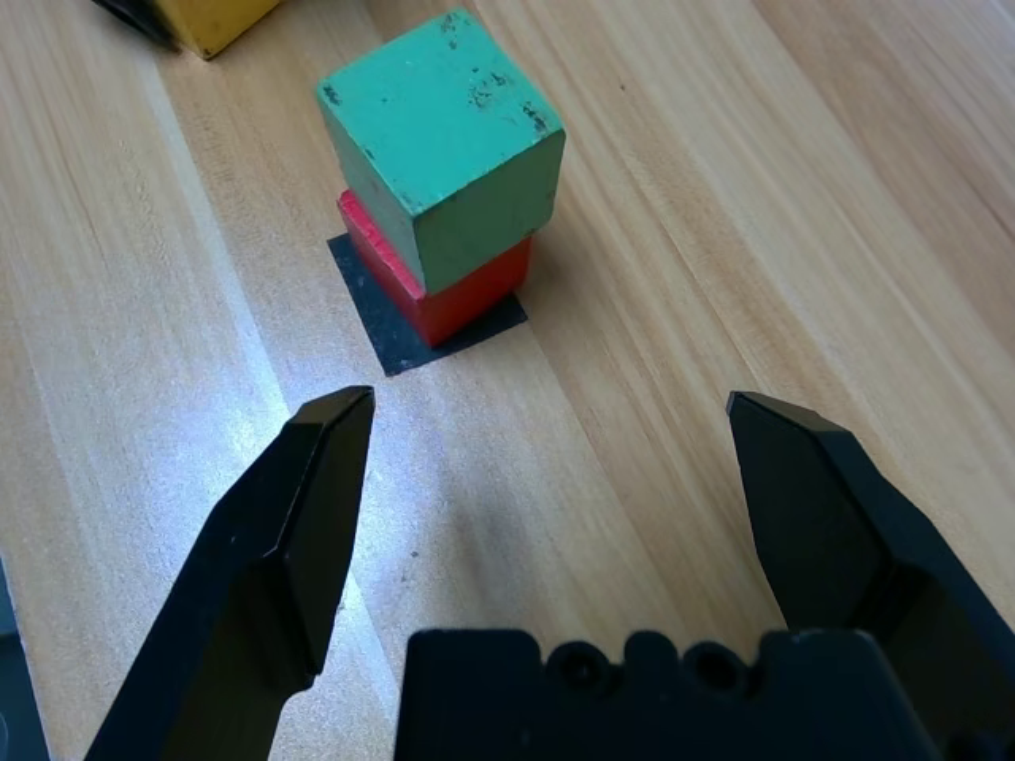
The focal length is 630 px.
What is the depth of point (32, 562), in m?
0.181
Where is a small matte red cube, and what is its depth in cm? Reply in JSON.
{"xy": [462, 287], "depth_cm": 17.7}
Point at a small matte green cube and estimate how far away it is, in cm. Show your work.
Location: (441, 143)
Endpoints: (386, 44), (513, 244)
Span in pixels = √((513 - 386)² + (244 - 44)²) = 237 px
Real span ≈ 5.5 cm
Distance = focal length · real span / span in pixels = 630 · 5.5 / 237 = 14.6 cm
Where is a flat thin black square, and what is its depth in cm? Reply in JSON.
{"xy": [392, 338], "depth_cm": 20.4}
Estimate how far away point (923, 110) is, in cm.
23.3
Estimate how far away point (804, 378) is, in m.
0.202
